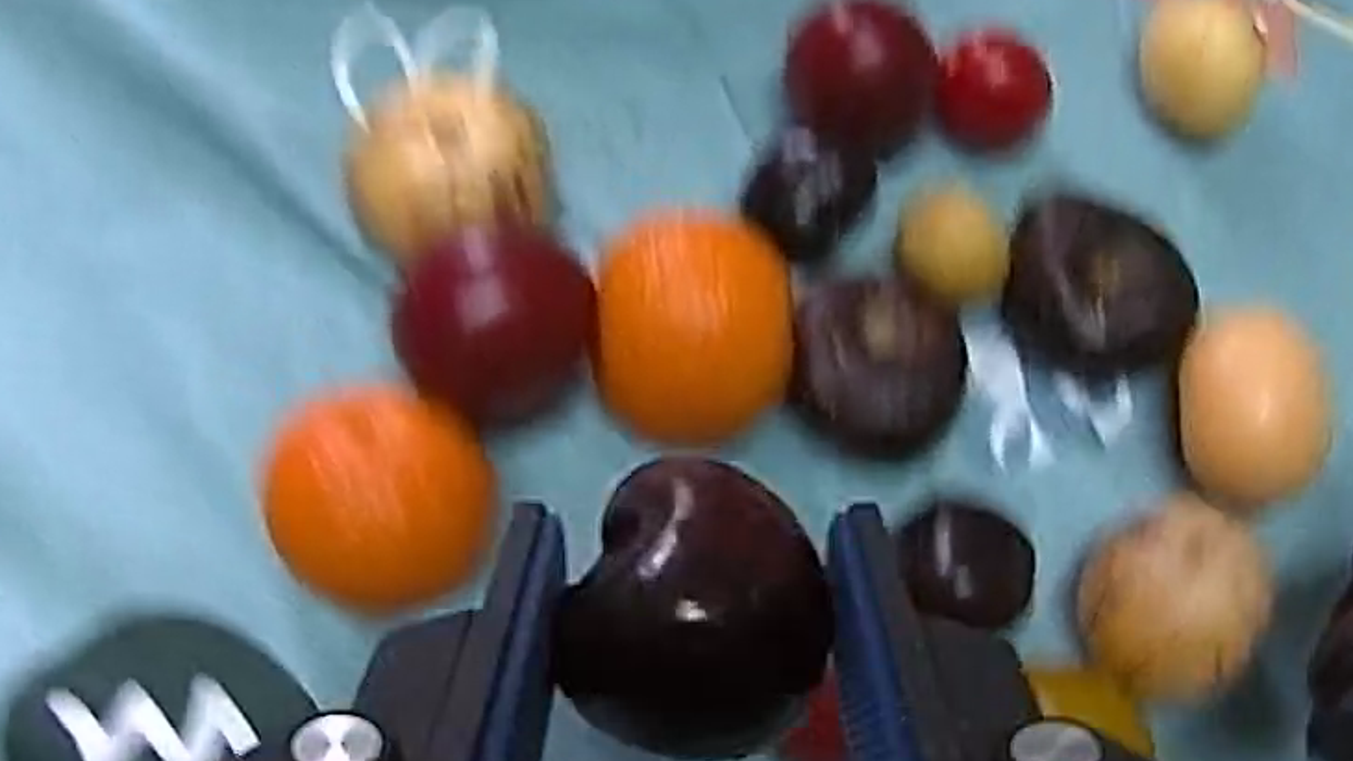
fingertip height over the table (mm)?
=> around 93 millimeters
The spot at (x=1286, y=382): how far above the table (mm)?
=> around 29 millimeters
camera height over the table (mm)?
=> around 223 millimeters
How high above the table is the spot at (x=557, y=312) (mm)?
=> around 31 millimeters
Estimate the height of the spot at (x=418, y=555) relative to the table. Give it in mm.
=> around 23 millimeters
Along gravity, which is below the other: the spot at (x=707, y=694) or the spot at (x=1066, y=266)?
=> the spot at (x=1066, y=266)
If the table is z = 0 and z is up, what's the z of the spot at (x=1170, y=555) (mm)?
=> around 29 millimeters
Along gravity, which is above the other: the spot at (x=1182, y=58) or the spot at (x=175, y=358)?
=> the spot at (x=1182, y=58)
